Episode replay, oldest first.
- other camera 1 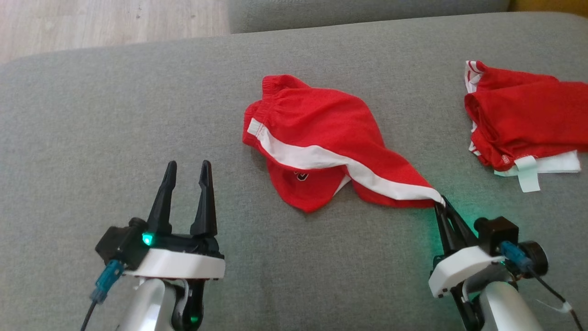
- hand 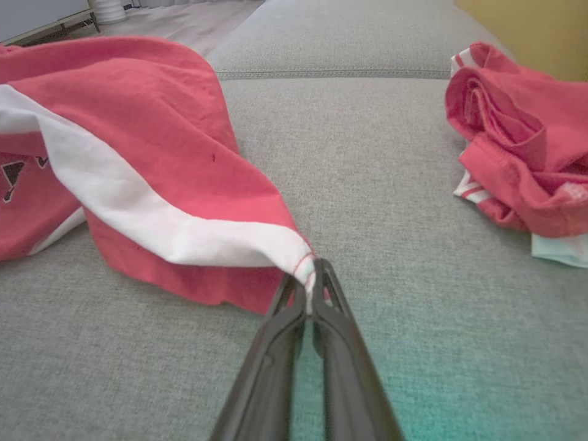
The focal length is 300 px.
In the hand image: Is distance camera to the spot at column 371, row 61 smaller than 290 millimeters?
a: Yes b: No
b
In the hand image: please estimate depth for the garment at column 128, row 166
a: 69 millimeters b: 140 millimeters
b
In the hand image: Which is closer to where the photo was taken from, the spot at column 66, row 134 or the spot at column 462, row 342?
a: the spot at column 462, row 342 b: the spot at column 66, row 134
a
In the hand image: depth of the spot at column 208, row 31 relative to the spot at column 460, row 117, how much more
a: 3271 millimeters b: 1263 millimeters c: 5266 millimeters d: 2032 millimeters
d
